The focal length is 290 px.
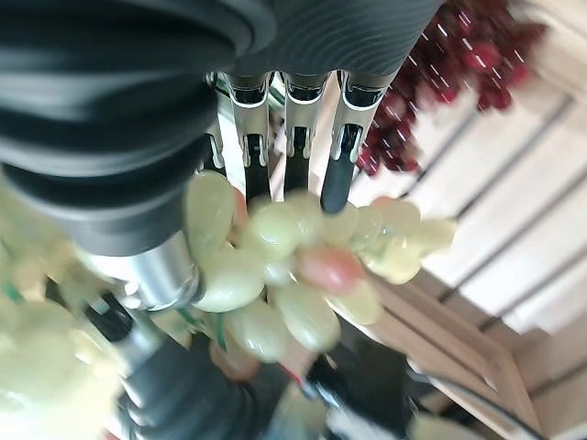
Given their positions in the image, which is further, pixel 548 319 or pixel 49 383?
pixel 548 319

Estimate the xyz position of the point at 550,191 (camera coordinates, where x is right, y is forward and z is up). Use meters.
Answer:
(0.342, 0.366, 0.051)

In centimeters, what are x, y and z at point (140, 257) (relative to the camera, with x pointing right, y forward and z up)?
(-3.3, 7.1, -0.6)

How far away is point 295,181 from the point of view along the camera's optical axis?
0.511 ft

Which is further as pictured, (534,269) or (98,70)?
(534,269)

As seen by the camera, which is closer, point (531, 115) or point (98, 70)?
point (98, 70)

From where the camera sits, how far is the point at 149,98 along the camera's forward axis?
0.153 feet

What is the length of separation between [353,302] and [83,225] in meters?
0.109

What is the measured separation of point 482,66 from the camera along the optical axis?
275mm

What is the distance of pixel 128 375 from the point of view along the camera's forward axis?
0.362 ft

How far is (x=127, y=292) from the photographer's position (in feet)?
0.309

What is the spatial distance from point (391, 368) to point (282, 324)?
46 mm

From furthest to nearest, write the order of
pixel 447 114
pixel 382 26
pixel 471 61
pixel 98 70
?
pixel 447 114
pixel 471 61
pixel 382 26
pixel 98 70

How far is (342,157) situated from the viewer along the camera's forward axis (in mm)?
120

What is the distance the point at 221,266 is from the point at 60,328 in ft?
0.179

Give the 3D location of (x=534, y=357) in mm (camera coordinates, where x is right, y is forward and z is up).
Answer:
(358, 406, -176)

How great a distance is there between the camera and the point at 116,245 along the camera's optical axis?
0.064 m

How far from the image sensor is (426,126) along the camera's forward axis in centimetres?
37.3

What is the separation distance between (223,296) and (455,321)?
0.493 m

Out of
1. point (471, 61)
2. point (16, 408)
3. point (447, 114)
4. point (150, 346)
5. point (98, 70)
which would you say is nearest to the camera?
point (98, 70)

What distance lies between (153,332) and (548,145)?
46.1 cm

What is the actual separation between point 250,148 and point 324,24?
9.1 centimetres

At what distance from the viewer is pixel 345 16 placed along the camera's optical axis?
6.1 centimetres
